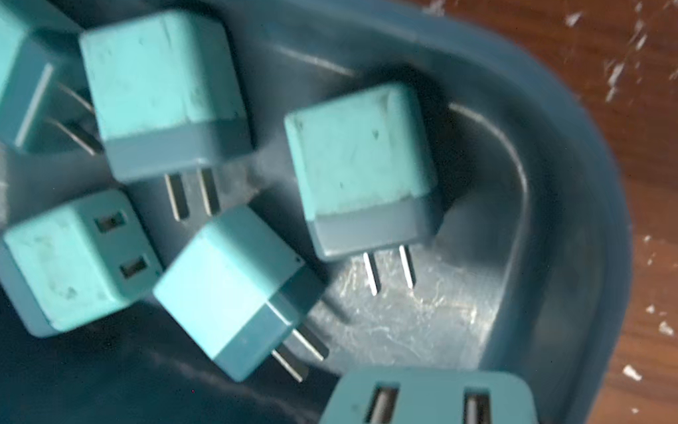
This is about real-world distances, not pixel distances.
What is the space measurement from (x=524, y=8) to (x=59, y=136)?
0.17 meters

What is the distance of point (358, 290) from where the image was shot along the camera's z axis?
180mm

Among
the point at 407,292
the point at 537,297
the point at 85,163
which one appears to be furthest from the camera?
the point at 85,163

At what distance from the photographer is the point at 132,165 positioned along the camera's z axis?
0.15 metres

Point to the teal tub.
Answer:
(584,187)

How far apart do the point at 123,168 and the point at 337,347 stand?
0.10 metres

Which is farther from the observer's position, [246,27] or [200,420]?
[200,420]

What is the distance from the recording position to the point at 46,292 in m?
0.18

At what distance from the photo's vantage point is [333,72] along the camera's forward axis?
0.15m

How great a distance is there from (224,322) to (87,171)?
0.09 m

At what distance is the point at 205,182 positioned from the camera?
174mm

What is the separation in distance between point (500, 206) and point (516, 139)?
2.3 centimetres

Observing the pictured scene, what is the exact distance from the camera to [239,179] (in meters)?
0.18

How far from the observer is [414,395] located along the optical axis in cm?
8.5

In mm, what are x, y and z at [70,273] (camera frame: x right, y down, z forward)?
(-94, 20, 176)

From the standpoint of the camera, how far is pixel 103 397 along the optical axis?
19.7cm

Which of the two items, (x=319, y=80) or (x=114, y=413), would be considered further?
(x=114, y=413)

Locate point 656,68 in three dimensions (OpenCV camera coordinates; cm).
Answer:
(10.2, -4.3, 12.9)
